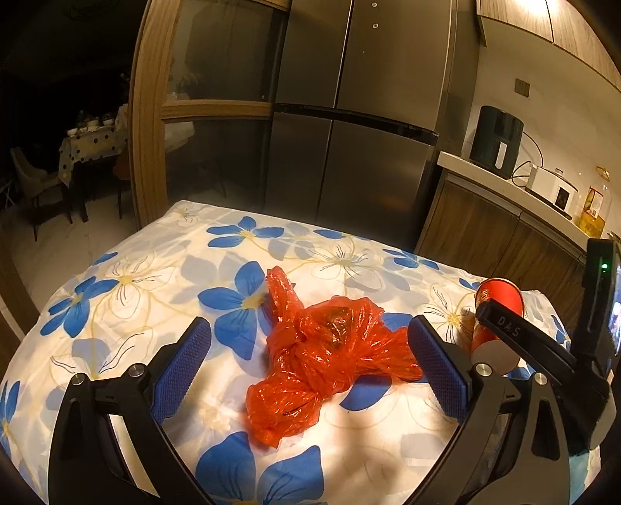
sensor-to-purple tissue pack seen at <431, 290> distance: not visible
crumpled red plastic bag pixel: <326, 349>
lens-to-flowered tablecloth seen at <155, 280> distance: 203 millimetres
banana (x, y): not in view
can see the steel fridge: YES
